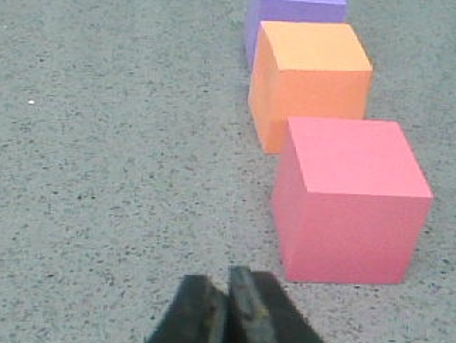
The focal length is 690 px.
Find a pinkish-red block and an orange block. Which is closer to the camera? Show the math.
Pinkish-red block: at (351, 200), depth ≈ 31.9 cm
Orange block: at (313, 71), depth ≈ 40.1 cm
Depths: 31.9 < 40.1
Closer to the camera: pinkish-red block
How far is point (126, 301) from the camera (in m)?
0.329
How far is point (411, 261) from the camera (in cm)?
37.2
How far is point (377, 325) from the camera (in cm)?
33.5
